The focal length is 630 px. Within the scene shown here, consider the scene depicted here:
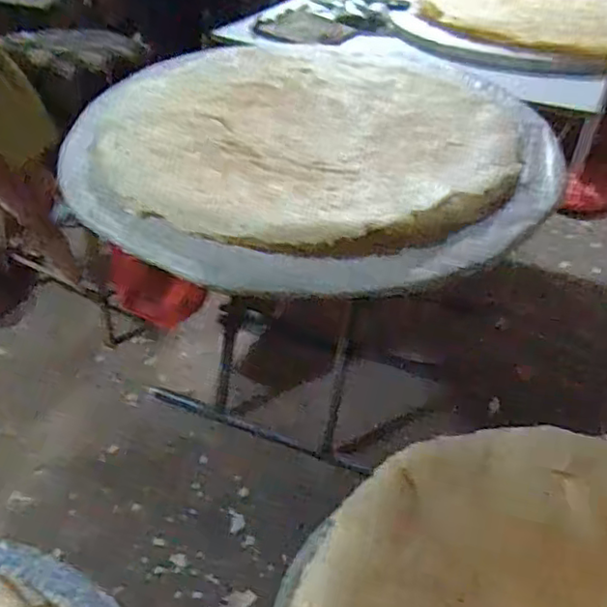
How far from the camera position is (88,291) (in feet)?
5.18

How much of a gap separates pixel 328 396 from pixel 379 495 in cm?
70.6

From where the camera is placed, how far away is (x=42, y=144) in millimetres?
1353

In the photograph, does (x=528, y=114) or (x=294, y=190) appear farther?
(x=528, y=114)

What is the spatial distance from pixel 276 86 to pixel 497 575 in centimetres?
80.4

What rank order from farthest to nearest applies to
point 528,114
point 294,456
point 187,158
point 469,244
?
point 294,456
point 528,114
point 187,158
point 469,244

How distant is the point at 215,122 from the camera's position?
3.175ft

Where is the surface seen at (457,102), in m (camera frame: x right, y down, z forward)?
(0.251, -0.327, 1.031)

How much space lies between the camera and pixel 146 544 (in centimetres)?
116.9

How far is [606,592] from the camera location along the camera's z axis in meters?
0.63

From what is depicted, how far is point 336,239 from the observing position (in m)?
0.77

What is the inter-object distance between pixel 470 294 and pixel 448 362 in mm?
171

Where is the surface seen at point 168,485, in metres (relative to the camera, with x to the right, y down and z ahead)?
(-0.271, 0.366, 1.271)

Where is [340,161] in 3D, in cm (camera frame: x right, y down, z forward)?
(5.3, -20.2, 90.2)

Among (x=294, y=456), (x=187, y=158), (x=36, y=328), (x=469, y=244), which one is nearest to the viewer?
(x=469, y=244)

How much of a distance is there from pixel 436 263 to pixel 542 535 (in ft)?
1.07

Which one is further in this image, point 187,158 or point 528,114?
point 528,114

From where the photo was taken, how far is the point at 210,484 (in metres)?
1.28

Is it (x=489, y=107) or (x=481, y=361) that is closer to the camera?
(x=489, y=107)

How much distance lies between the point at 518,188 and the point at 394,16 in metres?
0.82

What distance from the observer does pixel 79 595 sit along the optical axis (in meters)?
0.70

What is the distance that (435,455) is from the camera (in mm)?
769

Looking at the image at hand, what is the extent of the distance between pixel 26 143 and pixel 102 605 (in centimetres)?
99.4
